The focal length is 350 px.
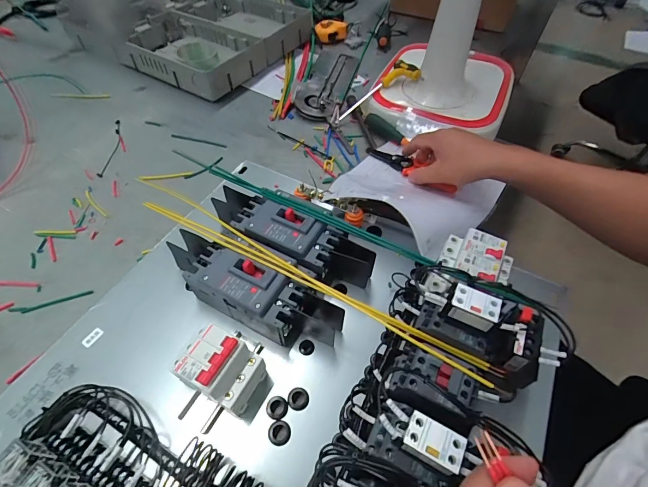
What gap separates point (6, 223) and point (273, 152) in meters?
0.42

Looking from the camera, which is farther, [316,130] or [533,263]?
[533,263]

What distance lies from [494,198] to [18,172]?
77.1 cm

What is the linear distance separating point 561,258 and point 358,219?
1032mm

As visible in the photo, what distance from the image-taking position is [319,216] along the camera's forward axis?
416mm

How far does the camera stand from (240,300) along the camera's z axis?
0.36 meters

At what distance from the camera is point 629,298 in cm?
111.8

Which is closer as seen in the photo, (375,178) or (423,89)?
(375,178)

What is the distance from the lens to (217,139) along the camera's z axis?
2.068ft

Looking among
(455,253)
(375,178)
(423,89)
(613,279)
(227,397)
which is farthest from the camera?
(613,279)

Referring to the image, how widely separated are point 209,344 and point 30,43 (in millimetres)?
1012

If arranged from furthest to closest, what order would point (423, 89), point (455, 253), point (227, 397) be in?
point (423, 89), point (455, 253), point (227, 397)

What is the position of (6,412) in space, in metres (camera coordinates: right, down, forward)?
(-0.326, 0.173, 0.355)

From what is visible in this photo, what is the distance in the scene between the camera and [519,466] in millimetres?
183

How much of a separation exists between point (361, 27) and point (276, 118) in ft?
1.42

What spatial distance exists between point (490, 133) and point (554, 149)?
3.914 ft

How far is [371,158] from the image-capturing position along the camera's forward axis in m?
0.57

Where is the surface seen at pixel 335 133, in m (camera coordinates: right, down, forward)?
(0.021, -0.202, 0.635)

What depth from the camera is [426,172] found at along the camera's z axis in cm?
51.4

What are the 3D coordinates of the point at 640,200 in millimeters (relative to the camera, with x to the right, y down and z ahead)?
(346, -47, 378)

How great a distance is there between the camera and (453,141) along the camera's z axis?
1.608ft

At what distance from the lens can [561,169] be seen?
419 mm

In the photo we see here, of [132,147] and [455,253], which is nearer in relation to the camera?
[455,253]
